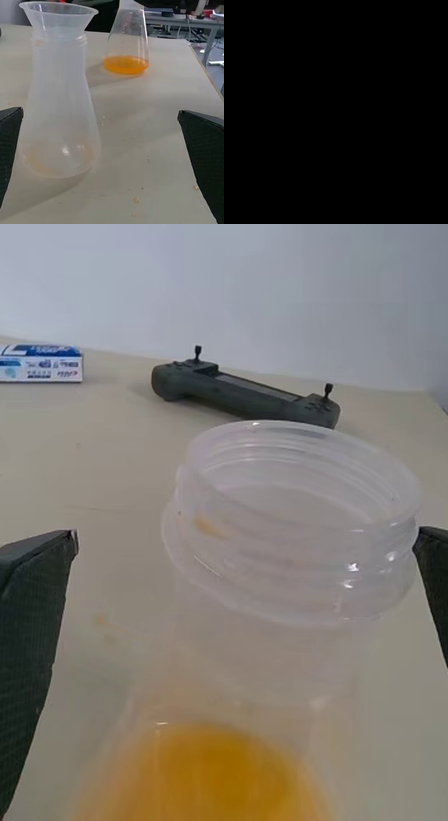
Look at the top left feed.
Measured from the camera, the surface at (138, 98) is 38.0cm away.
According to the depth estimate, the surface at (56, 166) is 22.1cm from the camera.
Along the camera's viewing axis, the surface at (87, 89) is 20.2cm out.
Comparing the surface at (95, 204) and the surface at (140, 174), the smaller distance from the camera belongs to the surface at (95, 204).
